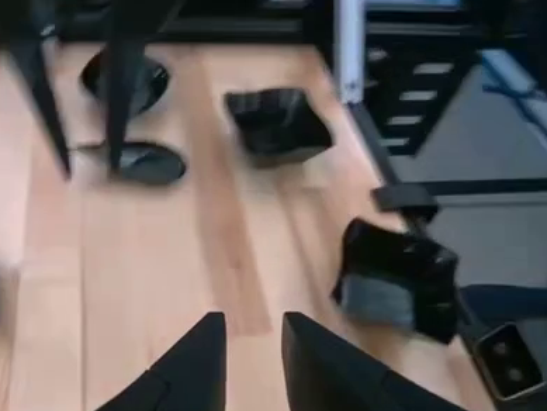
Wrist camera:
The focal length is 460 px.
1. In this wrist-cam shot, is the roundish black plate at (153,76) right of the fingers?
Nope.
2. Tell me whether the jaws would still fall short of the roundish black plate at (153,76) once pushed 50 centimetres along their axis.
Nope.
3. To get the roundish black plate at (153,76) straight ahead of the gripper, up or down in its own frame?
Up.
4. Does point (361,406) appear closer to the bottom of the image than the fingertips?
Yep.
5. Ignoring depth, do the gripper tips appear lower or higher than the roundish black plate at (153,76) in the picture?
Lower.
